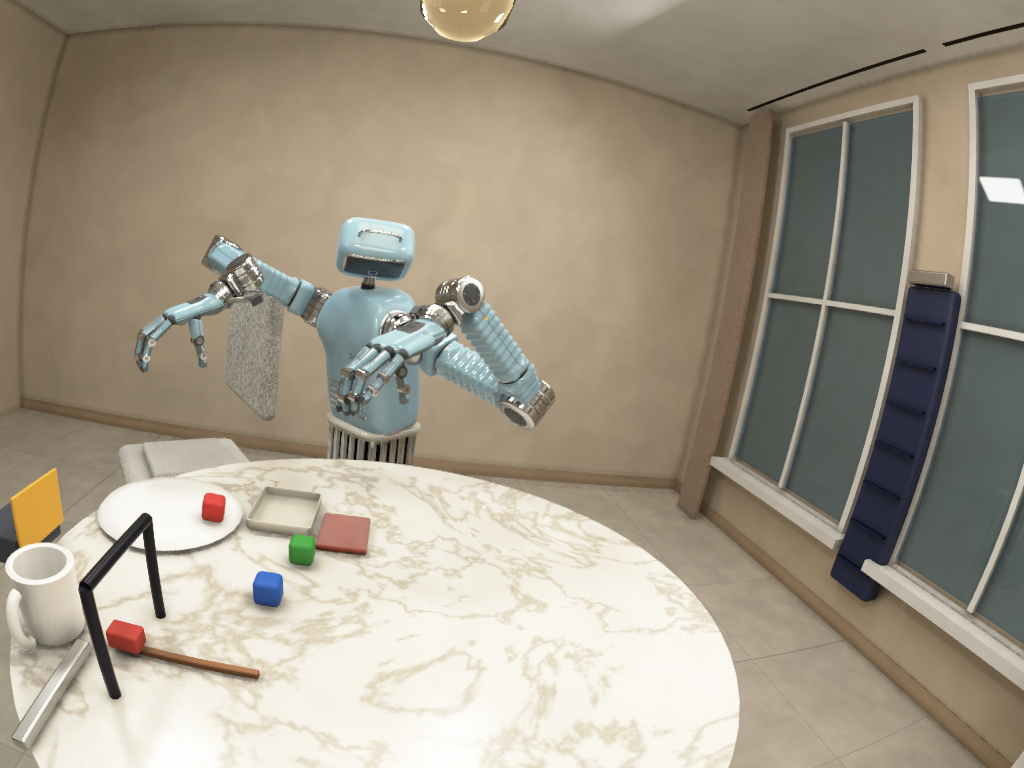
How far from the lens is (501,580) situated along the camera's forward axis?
33.09 inches

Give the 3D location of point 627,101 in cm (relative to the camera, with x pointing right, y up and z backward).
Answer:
(75.3, 184.1, -305.5)

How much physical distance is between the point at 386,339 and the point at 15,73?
3.591m

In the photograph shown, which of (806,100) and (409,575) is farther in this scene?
(806,100)

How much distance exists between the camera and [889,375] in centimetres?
191.7

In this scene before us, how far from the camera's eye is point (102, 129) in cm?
243.1

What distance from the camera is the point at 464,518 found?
1050 mm

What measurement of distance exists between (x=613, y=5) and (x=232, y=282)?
220.6 centimetres

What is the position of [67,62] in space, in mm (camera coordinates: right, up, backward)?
(-3058, 2212, -2229)

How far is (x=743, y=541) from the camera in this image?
9.268 ft

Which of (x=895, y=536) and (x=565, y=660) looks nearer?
(x=565, y=660)

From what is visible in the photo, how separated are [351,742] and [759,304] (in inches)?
124.39

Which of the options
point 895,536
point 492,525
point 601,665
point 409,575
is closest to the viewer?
point 601,665

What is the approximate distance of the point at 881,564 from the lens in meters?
1.745

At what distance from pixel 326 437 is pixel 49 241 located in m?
2.429

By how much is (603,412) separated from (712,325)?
98.6 cm

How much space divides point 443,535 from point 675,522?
8.206 feet

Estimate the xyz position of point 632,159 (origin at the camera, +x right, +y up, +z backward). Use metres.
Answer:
(0.779, 1.450, -3.148)

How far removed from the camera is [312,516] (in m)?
0.922

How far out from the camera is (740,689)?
1595 mm

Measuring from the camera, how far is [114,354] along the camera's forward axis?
277.4cm

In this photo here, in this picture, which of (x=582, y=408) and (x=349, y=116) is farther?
(x=582, y=408)

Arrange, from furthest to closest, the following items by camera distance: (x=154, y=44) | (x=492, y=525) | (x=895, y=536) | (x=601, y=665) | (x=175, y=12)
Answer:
(x=154, y=44), (x=175, y=12), (x=895, y=536), (x=492, y=525), (x=601, y=665)
